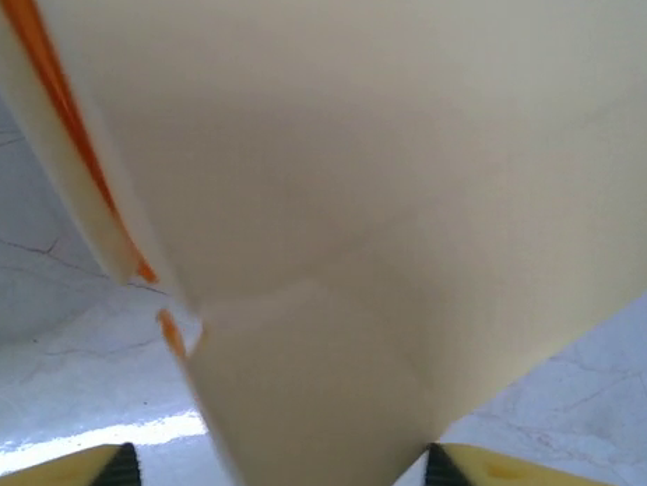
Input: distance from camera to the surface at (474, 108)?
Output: I'd say 12.8 centimeters.
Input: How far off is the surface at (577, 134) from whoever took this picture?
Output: It's roughly 14.1 centimeters from the lens.
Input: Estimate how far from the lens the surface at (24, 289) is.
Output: Looks like 10.9 centimeters.
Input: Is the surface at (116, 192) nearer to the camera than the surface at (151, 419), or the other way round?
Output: The surface at (116, 192) sits closer.
